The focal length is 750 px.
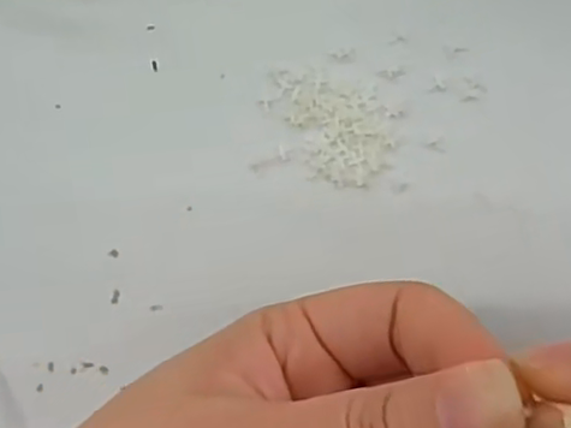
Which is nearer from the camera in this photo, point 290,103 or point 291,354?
point 291,354

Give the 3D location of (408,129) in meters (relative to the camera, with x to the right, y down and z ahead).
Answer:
(0.040, -0.028, 0.239)

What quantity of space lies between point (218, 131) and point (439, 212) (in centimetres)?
7.5

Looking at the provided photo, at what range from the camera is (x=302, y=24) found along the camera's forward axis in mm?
253

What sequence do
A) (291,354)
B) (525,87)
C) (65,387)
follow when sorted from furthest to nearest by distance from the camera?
1. (525,87)
2. (65,387)
3. (291,354)

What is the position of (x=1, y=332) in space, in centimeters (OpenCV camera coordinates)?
(-8.1, 3.3, 22.4)

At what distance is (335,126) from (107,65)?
7.9 cm

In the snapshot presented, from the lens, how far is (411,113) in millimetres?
241

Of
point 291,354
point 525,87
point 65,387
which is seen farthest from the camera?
point 525,87

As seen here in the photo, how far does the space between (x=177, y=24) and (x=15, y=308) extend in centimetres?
10.4

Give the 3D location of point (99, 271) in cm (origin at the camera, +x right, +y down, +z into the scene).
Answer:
(-5.5, 1.6, 23.0)

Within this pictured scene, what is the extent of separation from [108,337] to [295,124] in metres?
0.085

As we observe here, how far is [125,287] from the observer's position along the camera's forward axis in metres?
0.228

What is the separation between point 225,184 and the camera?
237mm

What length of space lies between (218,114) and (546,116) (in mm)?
108

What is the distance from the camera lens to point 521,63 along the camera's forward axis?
247mm

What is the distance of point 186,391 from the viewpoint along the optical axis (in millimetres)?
161

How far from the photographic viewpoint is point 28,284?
23.0 cm

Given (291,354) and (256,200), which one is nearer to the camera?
(291,354)

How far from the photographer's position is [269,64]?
0.812 feet

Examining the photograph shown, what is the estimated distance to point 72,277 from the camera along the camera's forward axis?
0.230m
